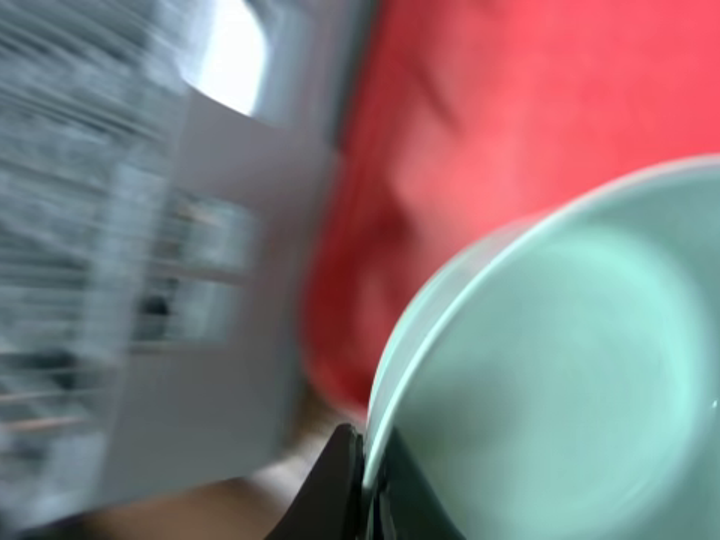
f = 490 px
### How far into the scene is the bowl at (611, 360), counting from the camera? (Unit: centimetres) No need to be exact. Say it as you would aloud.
twelve centimetres

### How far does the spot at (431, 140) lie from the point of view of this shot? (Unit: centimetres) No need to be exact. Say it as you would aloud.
twenty-two centimetres

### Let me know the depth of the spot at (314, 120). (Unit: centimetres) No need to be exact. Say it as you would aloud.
twenty-one centimetres

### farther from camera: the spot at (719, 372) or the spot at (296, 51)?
the spot at (296, 51)

